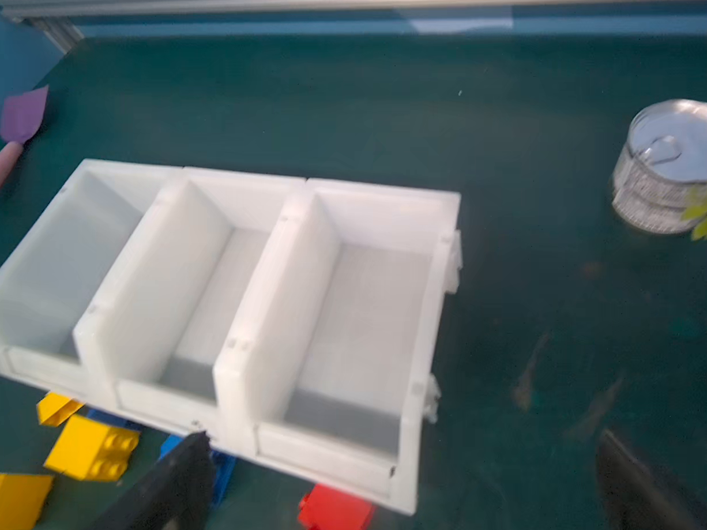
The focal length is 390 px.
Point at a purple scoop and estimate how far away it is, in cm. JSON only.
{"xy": [24, 109], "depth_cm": 54.7}
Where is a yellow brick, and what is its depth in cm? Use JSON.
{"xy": [93, 448], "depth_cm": 28.2}
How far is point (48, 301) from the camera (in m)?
0.347
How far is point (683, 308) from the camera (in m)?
0.284
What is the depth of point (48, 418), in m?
0.320
